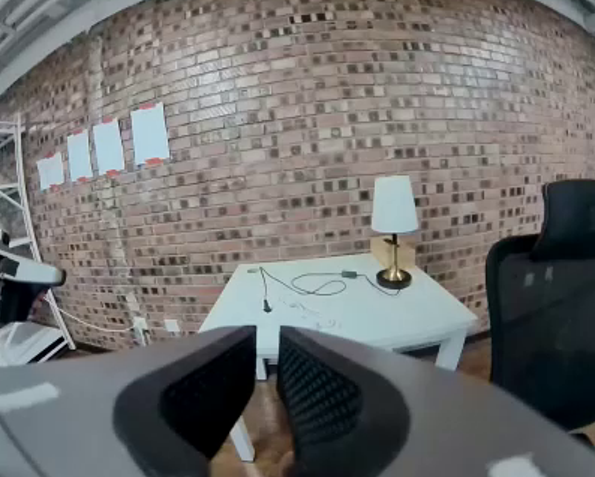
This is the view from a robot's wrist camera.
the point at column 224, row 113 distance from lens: 93.3 centimetres
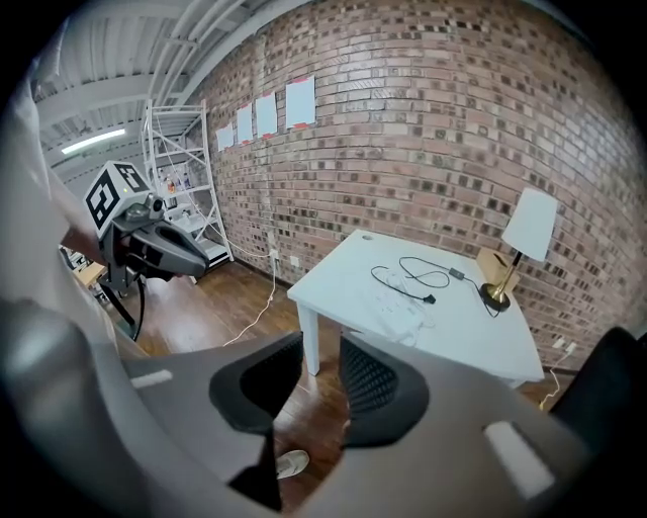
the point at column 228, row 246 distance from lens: 183.6 centimetres
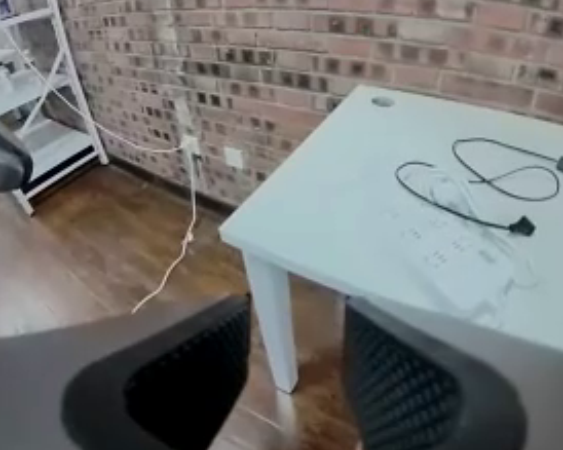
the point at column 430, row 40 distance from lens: 59.6 centimetres
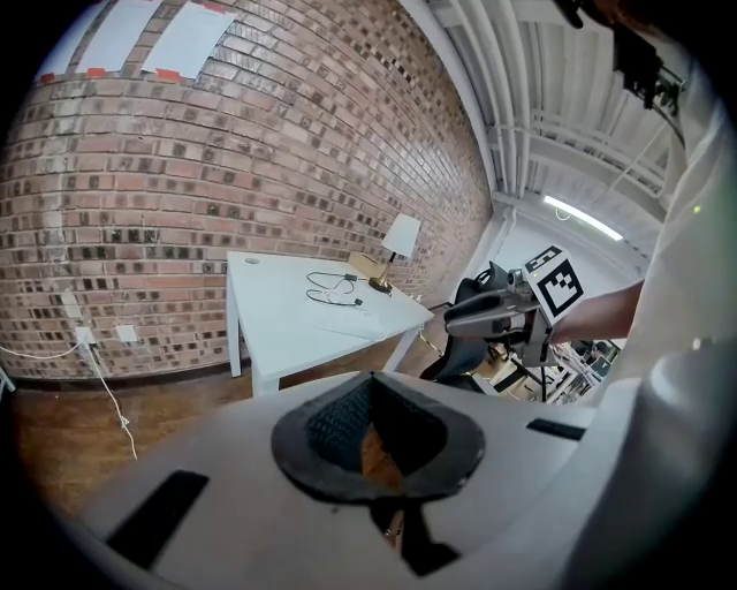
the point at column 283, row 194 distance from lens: 63.3 centimetres
